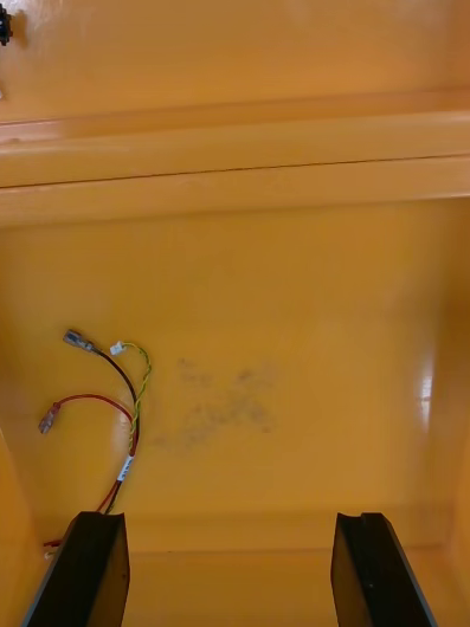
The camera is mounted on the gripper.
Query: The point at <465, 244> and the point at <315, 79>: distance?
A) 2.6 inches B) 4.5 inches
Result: B
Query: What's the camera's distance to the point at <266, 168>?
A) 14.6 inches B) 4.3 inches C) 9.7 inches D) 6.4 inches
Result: D
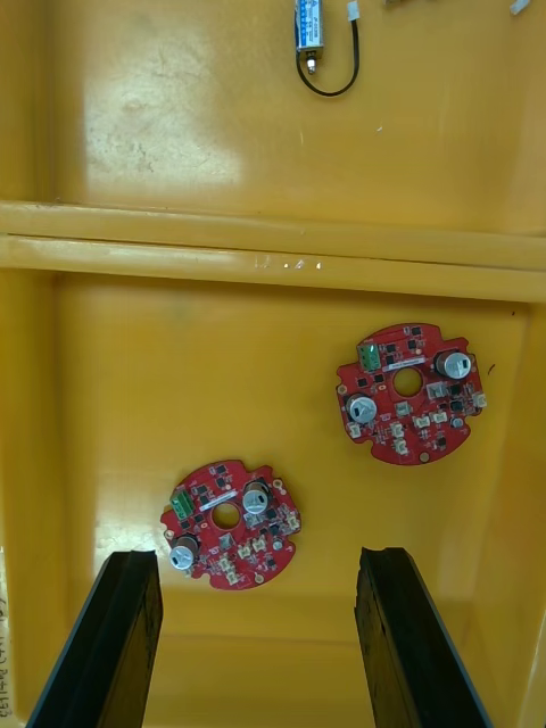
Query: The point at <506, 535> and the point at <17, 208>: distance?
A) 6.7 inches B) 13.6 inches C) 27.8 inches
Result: B
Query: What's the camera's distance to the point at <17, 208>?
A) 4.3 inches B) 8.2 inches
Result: B
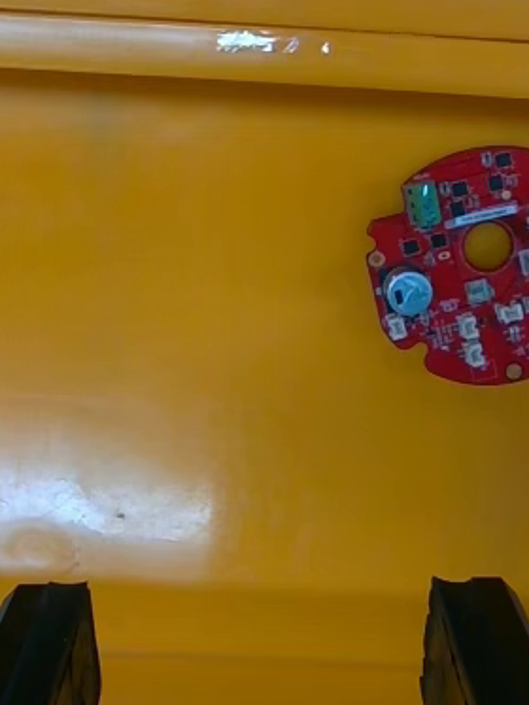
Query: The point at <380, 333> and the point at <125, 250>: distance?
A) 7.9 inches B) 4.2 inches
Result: B
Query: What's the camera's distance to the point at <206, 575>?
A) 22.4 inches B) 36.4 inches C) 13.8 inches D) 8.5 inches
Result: C
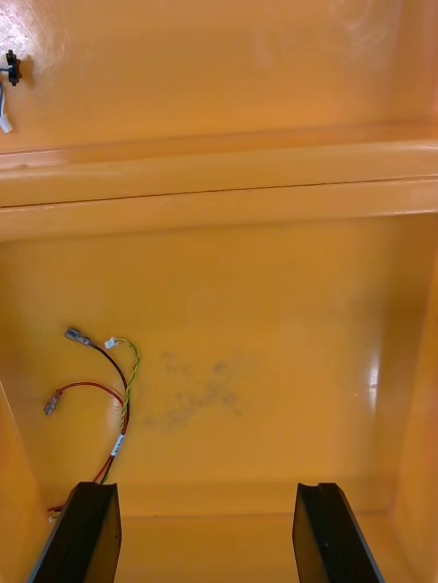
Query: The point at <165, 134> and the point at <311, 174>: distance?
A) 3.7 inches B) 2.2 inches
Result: A
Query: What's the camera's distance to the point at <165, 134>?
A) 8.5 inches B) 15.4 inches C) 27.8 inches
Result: A
